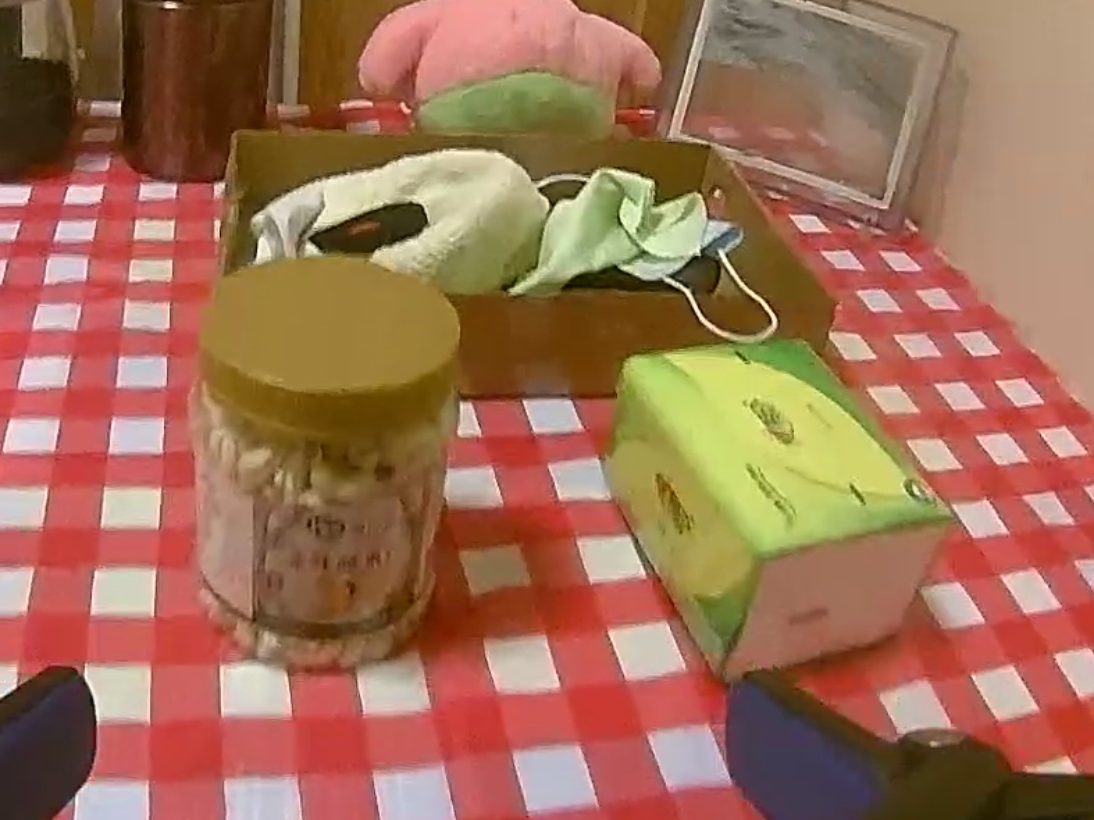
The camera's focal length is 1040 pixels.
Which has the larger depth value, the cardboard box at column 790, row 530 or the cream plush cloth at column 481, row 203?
the cream plush cloth
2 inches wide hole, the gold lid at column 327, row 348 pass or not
no
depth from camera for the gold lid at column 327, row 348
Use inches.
13.7 inches
